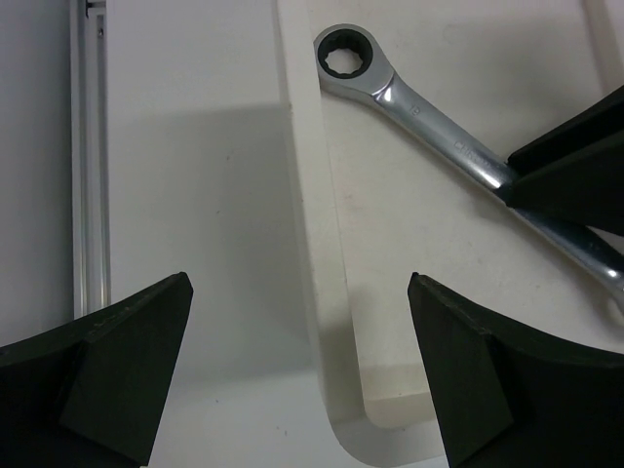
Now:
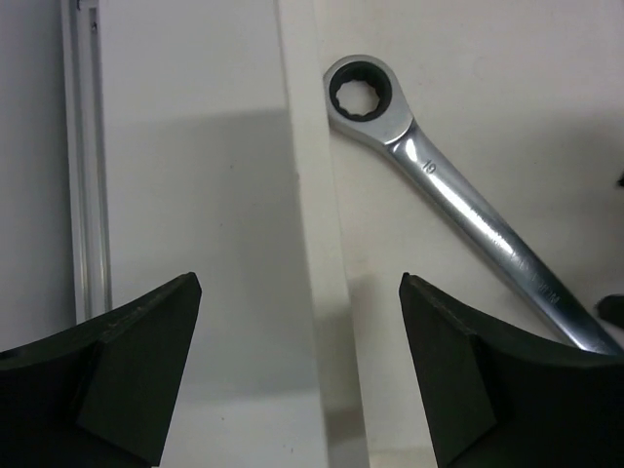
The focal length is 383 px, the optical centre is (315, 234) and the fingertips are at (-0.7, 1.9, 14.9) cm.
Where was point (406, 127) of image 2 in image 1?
[388, 78]
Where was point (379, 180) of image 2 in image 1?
[367, 128]
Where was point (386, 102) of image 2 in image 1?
[368, 61]
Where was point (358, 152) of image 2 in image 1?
[347, 104]
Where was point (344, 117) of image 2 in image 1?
[333, 77]
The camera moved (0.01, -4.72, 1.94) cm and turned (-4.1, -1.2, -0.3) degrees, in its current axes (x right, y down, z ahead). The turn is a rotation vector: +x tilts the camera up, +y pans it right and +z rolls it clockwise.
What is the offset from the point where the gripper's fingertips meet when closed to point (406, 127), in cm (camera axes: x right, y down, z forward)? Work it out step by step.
In image 1: (388, 78)
Lens distortion: small
Corrected for the turn = (388, 78) rotated by (4.1, 1.2, 0.3) degrees = (400, 45)
Disparity in y = 45 - 127 = -82 px
Pixels from centre = 45 - 234 = -189 px
Depth = (focal length × move down - pixels from centre × move ahead) / disparity = (383 × (-4.72) - (-189) × 1.94) / (-82) = (-1807.76 - (-366.66)) / (-82) = -1441.1 / (-82) = 17.6 cm
Right of the camera = (x - centre x) × depth / focal length = (406 - 315) × 17.6 / 383 = 4.2 cm
Down from the camera = (y - centre y) × depth / focal length = (127 - 234) × 17.6 / 383 = -4.9 cm
From the fingertips = (right, down, depth) - fingertips = (4.2, -4.9, 17.6) - (-0.7, 1.9, 14.9) = (4.9, -6.8, 2.7) cm
Between the fingers? no
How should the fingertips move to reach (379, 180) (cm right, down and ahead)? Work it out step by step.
In image 1: (367, 128)
Lens distortion: small
Corrected for the turn = (367, 128) rotated by (4.1, 1.2, 0.3) degrees = (377, 98)
Disparity in y = 98 - 180 = -82 px
Pixels from centre = 98 - 234 = -136 px
Depth = (focal length × move down - pixels from centre × move ahead) / disparity = (383 × (-4.72) - (-136) × 1.94) / (-82) = (-1807.76 - (-263.84)) / (-82) = -1543.92 / (-82) = 18.8 cm
Right of the camera = (x - centre x) × depth / focal length = (379 - 315) × 18.8 / 383 = 3.1 cm
Down from the camera = (y - centre y) × depth / focal length = (180 - 234) × 18.8 / 383 = -2.7 cm
From the fingertips = (right, down, depth) - fingertips = (3.1, -2.7, 18.8) - (-0.7, 1.9, 14.9) = (3.8, -4.6, 3.9) cm
Between the fingers? no
